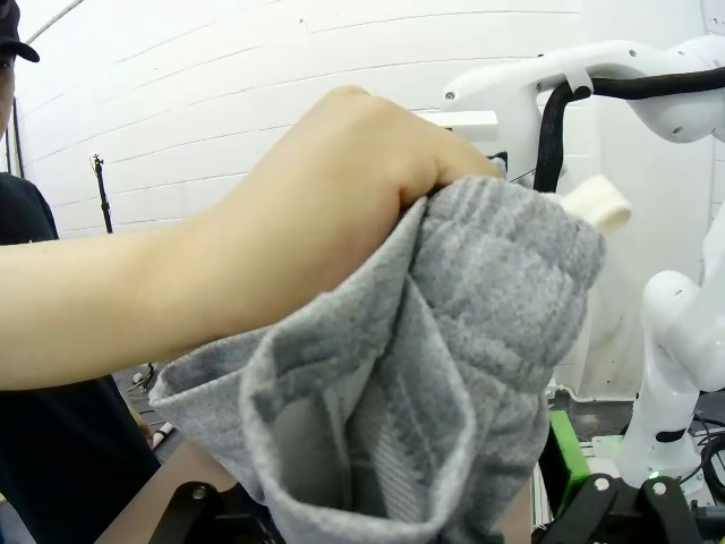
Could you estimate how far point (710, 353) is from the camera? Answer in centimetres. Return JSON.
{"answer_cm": 39.3}

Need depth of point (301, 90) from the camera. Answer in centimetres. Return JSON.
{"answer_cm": 164.0}

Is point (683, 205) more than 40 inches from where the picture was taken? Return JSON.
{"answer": true}

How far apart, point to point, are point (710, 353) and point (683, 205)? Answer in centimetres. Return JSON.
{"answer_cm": 133.2}

